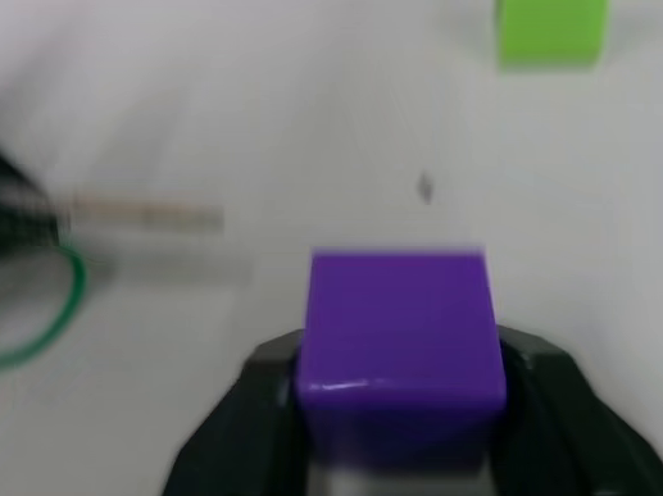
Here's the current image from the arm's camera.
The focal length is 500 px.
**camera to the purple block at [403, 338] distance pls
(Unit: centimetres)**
About 7.6 centimetres

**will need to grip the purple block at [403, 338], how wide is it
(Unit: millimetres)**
About 30 millimetres

